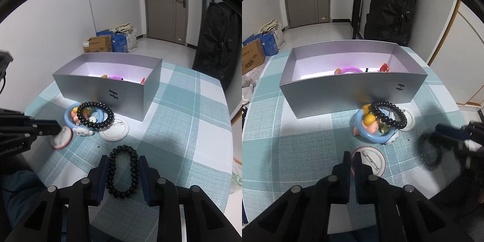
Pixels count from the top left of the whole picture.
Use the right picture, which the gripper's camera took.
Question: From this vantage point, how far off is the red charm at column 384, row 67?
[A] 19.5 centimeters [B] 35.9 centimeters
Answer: A

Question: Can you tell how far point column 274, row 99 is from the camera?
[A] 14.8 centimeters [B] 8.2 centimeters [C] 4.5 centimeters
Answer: A

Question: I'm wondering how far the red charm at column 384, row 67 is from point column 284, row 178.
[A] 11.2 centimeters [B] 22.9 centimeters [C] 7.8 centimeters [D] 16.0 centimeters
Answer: B

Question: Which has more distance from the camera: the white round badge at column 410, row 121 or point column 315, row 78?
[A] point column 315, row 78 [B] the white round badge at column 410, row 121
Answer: B

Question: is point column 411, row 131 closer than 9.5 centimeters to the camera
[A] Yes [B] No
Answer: B

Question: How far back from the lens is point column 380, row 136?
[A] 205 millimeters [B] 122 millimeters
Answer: B

